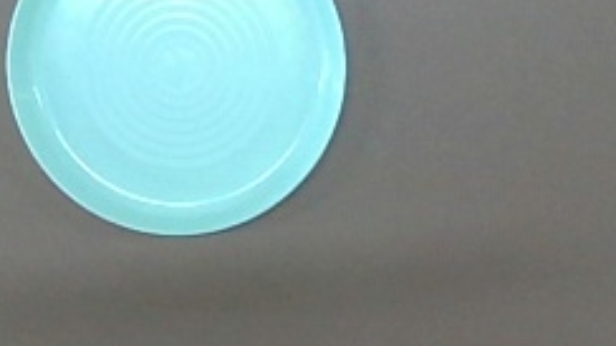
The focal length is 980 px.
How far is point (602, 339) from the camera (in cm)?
56.7
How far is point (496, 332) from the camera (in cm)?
56.6
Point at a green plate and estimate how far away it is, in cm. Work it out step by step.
Pixel: (177, 66)
Edge pixels: (6, 65), (347, 65)
Span in the image = 347 − 6 = 341 px
Physical span ≈ 18.6 cm
Distance from the camera = focal length × physical span / span in the image = 980 × 18.6 / 341 = 53.5 cm
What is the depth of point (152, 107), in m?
0.544
